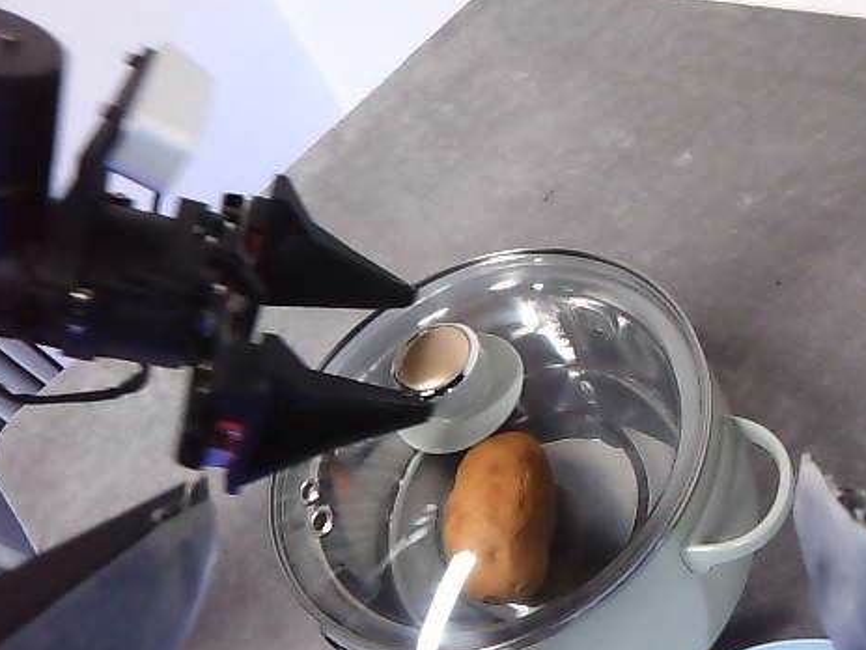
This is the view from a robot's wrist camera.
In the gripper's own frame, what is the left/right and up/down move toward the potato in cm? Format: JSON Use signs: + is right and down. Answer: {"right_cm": -0.7, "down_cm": 17.2}
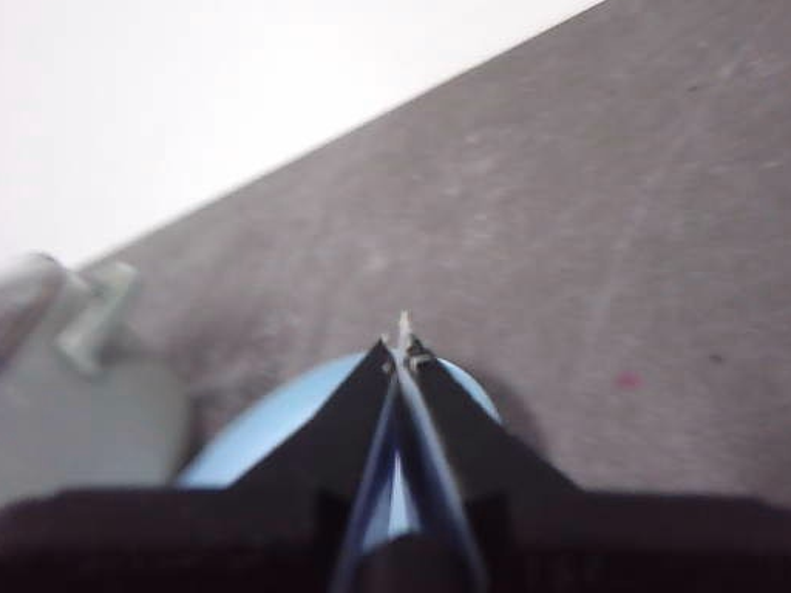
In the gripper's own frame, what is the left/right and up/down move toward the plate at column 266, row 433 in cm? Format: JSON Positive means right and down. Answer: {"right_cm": -7.2, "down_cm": 17.4}
